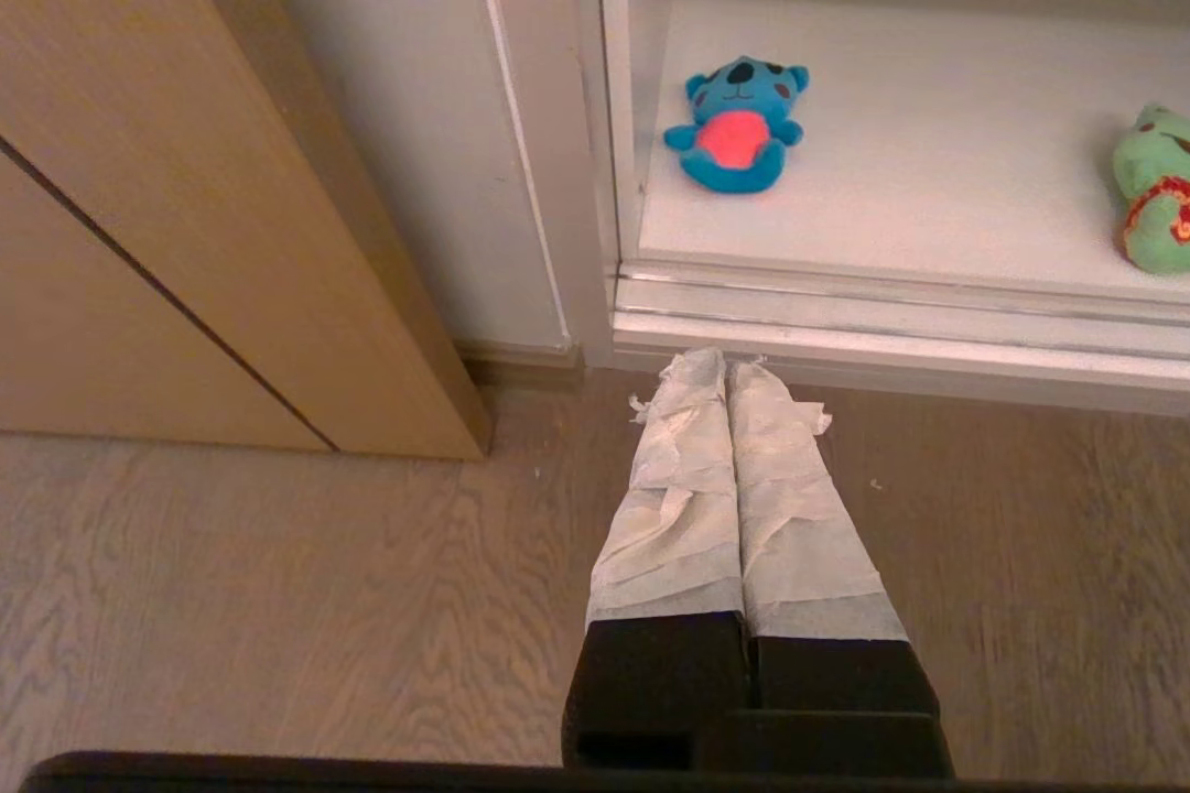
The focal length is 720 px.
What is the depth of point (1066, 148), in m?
0.819
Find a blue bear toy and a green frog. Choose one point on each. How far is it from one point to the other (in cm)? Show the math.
Blue bear toy: at (735, 141), depth ≈ 74.1 cm
Green frog: at (1171, 152), depth ≈ 71.5 cm
Difference across the image ≈ 43.8 cm
Depth difference = 74.1 − 71.5 = 2.6 cm
Total distance = √(difference across the image² + depth difference²) = √(43.8² + 2.6²) = 43.9 cm
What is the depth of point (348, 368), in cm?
55.7
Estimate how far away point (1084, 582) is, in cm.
69.3
